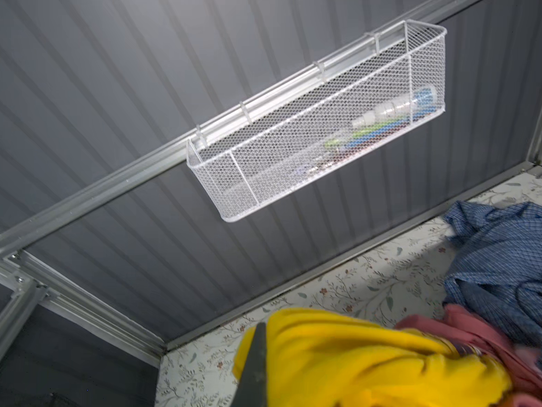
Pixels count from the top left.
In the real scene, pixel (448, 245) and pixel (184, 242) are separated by 24.8 inches, point to point.
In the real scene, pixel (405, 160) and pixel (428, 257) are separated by 8.9 inches, point to point.
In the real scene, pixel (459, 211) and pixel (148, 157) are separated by 27.9 inches, point to point.
